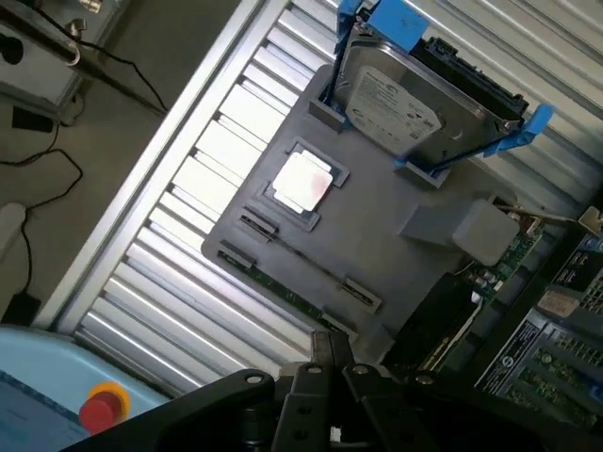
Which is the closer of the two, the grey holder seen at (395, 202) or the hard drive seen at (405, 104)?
hard drive
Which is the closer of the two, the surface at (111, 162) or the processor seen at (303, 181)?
processor seen at (303, 181)
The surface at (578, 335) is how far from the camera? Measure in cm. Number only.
29.2
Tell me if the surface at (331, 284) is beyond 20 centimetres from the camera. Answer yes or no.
Yes.
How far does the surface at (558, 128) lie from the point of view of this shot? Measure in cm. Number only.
33.8
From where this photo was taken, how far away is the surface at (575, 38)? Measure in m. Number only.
0.335
